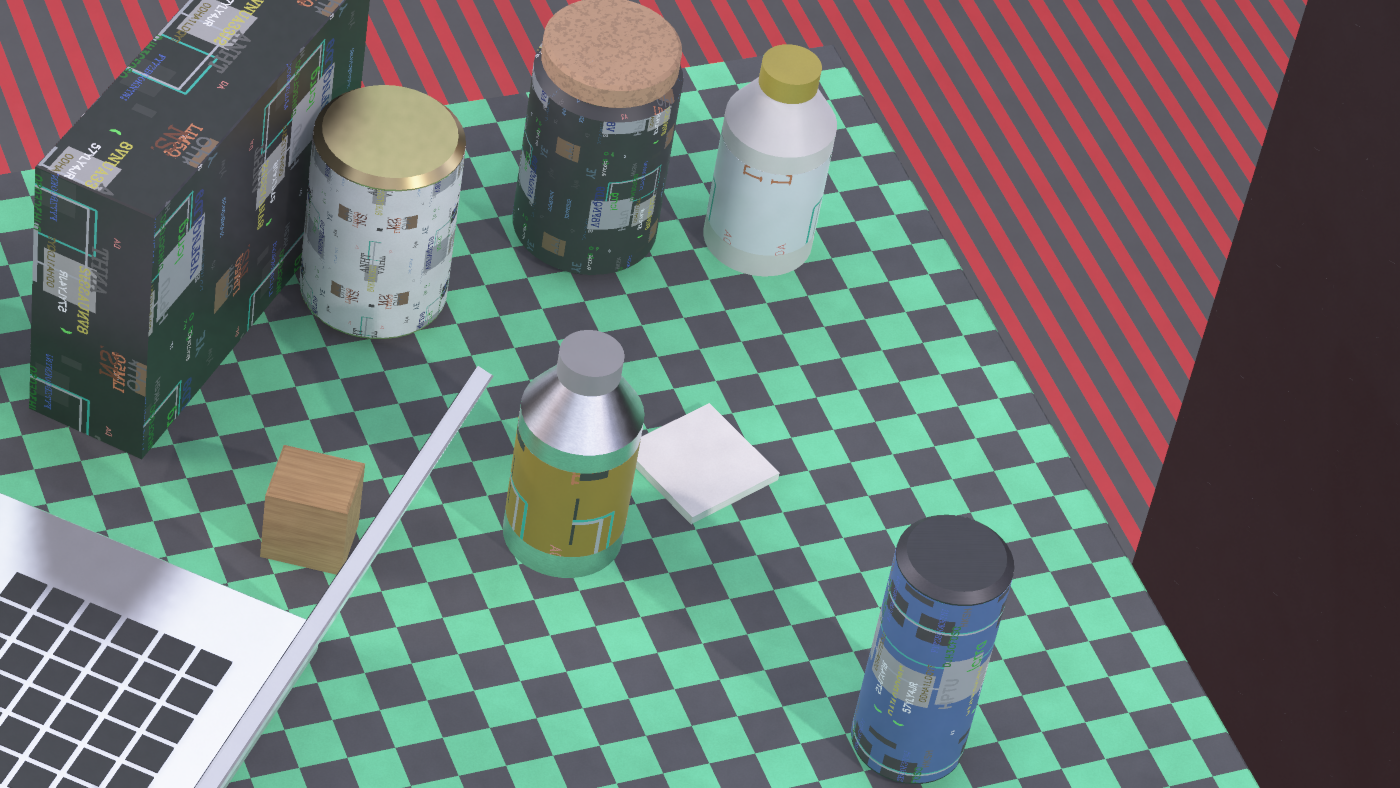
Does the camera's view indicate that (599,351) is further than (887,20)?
No

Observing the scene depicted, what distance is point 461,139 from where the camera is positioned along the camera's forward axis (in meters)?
2.019

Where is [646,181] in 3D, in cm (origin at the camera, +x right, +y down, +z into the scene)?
(-2.7, -10.6, 207.9)

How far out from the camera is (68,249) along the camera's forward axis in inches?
75.51

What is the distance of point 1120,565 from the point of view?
6.661 ft

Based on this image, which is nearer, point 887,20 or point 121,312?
point 121,312

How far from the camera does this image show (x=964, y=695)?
1874 mm

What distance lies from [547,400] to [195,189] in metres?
0.188

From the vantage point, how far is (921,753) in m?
1.896

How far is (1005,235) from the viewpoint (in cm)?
357.7

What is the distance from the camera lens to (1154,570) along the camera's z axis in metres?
2.729

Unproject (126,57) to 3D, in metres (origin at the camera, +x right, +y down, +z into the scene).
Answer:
(-0.493, -0.289, 3.585)

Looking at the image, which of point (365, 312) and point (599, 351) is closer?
point (599, 351)

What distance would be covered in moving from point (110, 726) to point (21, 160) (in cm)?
168.2

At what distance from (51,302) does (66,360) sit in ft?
0.115

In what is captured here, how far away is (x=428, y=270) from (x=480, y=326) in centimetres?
5.5

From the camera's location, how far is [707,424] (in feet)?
6.732
